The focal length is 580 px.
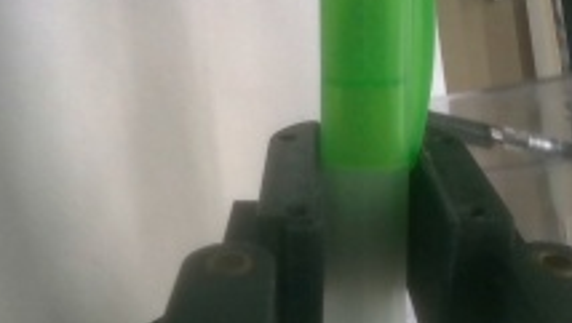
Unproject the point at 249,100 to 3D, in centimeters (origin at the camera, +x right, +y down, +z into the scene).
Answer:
(-1.2, -2.1, 19.4)

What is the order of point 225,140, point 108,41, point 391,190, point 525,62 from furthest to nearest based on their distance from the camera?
point 525,62
point 225,140
point 108,41
point 391,190

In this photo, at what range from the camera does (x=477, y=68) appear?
1648mm

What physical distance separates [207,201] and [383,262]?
8.5cm

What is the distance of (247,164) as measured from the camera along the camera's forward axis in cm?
18.7

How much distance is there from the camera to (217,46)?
0.179 m

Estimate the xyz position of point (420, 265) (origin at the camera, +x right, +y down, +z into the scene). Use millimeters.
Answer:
(20, 15, 84)

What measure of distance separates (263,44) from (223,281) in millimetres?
149

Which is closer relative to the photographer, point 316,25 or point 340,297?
point 340,297

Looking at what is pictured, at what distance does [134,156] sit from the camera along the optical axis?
5.56 inches

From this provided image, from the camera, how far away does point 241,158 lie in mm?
185

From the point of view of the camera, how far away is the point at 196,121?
0.165 m

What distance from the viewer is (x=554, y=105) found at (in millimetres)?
278

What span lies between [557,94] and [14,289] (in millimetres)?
254

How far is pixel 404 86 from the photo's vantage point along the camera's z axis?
0.081 metres

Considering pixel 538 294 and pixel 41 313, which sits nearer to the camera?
pixel 538 294

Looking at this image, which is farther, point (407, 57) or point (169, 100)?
point (169, 100)

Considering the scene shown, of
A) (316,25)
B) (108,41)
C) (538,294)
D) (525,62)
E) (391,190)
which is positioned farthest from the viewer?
(525,62)

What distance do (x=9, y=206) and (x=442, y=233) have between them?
3.11 inches

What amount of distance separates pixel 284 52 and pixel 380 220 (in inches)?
5.67

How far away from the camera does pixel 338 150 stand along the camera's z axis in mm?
85

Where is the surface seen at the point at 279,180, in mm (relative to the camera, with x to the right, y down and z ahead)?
(-1, 3, 86)
